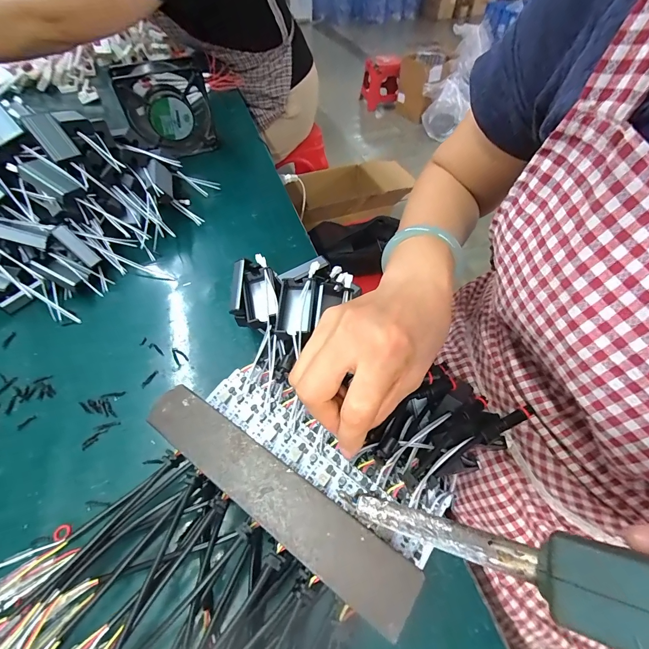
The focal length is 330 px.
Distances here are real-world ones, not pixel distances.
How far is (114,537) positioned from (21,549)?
66 millimetres

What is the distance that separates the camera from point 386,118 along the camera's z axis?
2255 mm

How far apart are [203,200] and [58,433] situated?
342mm

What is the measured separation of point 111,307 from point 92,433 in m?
0.144

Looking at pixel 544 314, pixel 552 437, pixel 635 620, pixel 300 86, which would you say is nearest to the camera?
pixel 635 620

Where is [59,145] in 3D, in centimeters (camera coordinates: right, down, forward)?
(-28.8, -19.4, 35.8)

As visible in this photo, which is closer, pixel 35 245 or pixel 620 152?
pixel 620 152

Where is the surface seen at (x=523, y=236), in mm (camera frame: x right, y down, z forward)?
(127, -56, 211)

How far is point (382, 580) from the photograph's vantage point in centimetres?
17.4

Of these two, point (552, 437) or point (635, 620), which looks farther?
point (552, 437)

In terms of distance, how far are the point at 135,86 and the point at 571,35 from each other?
50.2cm

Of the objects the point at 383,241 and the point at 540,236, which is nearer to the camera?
the point at 540,236

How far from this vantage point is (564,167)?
0.610 feet

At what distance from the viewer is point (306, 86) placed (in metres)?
0.966

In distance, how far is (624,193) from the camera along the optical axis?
0.160 m

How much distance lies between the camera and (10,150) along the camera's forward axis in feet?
1.149

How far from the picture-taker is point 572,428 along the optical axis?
0.813 feet

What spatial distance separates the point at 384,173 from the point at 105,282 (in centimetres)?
112.4

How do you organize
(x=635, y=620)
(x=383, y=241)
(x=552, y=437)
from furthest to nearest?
(x=383, y=241) > (x=552, y=437) > (x=635, y=620)

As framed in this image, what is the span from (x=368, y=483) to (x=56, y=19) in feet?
2.919

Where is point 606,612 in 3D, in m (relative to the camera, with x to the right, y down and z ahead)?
(0.086, 0.088, 0.101)

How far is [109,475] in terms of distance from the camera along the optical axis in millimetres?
251

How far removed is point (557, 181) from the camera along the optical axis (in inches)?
7.48
